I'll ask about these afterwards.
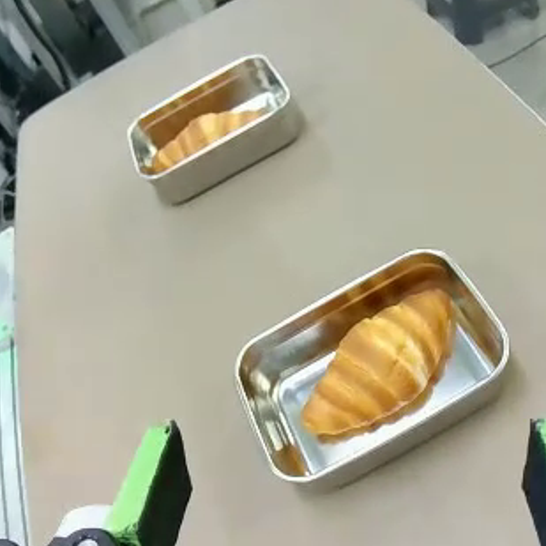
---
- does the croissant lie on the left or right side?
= right
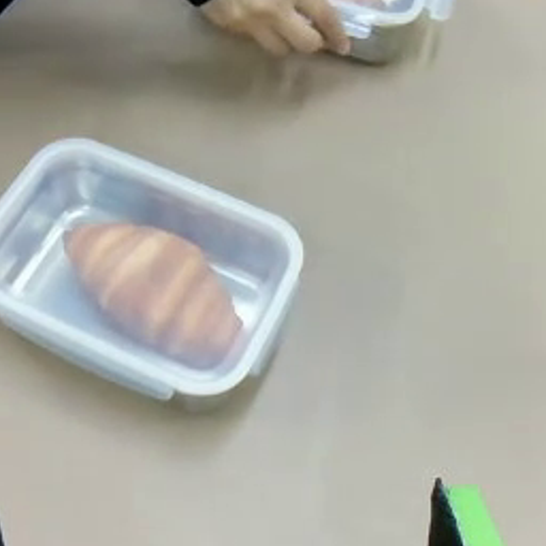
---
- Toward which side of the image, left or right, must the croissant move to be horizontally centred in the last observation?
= right
